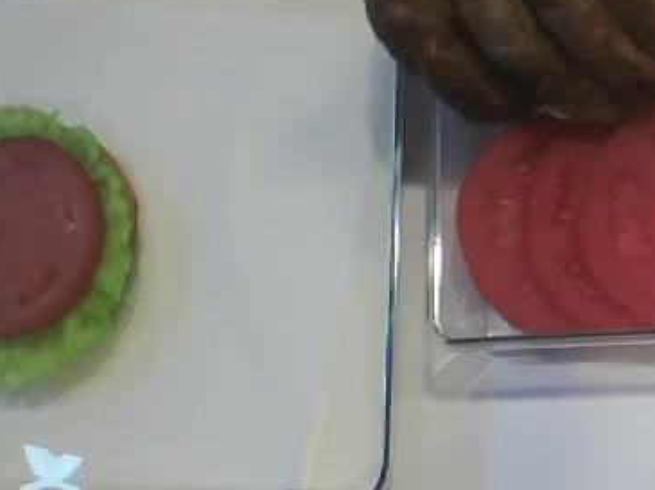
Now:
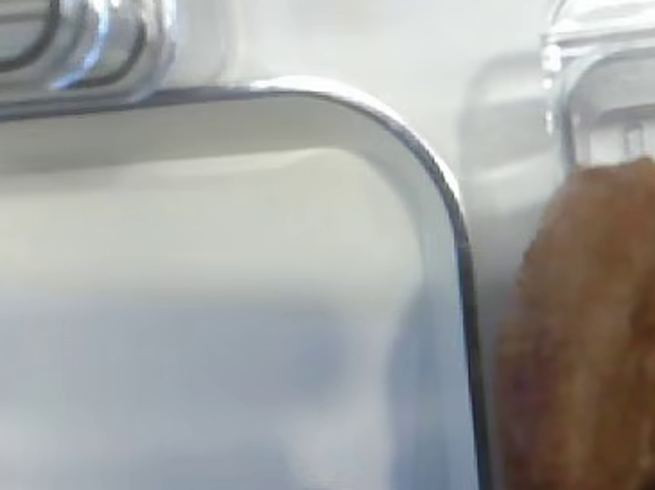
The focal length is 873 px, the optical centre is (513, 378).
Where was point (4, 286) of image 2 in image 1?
[212, 1]
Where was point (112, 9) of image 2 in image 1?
out of view
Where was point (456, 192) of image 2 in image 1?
out of view
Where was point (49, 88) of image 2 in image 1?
out of view
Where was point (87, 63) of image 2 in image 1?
out of view
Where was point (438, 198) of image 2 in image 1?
out of view
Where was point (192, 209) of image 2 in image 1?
out of view
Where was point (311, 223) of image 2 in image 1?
out of view
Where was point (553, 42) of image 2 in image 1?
out of view
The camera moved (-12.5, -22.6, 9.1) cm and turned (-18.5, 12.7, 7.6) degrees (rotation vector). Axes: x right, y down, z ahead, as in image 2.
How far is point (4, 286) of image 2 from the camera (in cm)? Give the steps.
Same point in image 1: (212, 1)
Lens distortion: small
With the camera's turn undone = (212, 1) rotated by (18.5, -12.7, -7.6) degrees = (-232, -413)
Shift in y = -413 − 286 = -699 px
Pixels from centre = -413 − 378 = -791 px
Depth = (focal length × move down − pixels from centre × move ahead) / shift = (873 × (-22.6) − (-791) × 9.1) / (-699) = (-19729.8 − (-7198.1)) / (-699) = -12531.7 / (-699) = 17.9 cm
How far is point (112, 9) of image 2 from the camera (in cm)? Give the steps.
Same point in image 1: out of view, so can't triangulate
Depth by eye ≈ 11.1 cm
